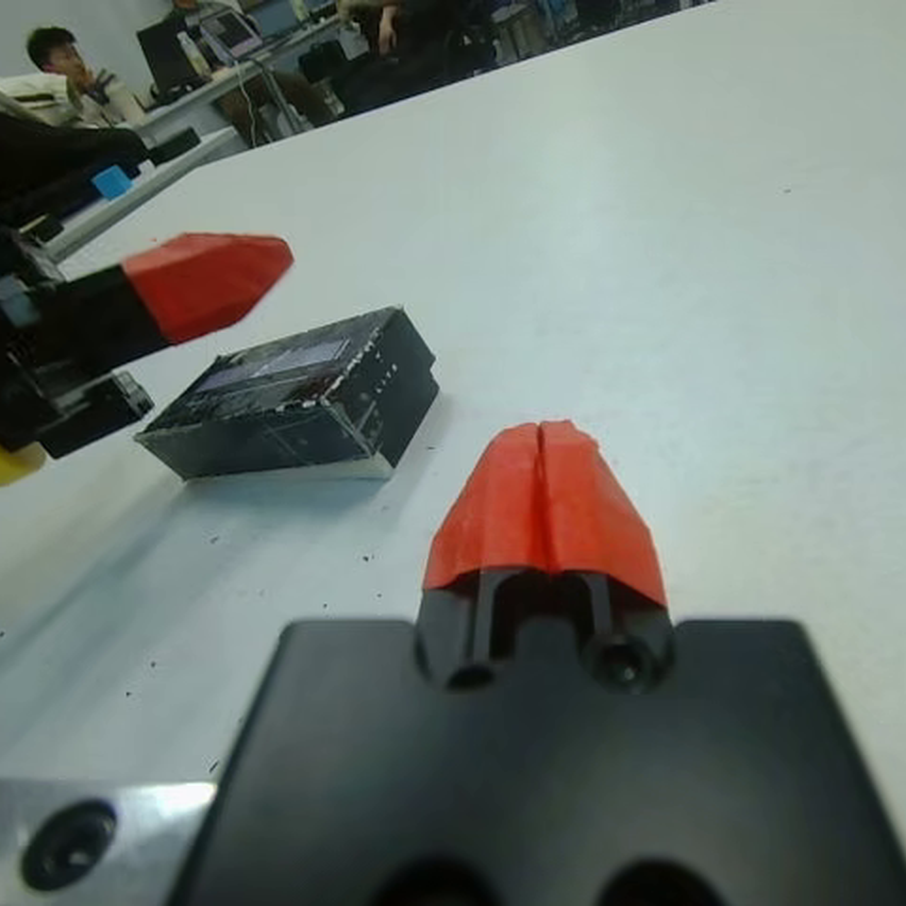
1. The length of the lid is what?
About 12.0cm.
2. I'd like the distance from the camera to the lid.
About 18.6cm.
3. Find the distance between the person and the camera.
About 174.2cm.
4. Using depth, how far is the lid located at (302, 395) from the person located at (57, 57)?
About 253.7cm.
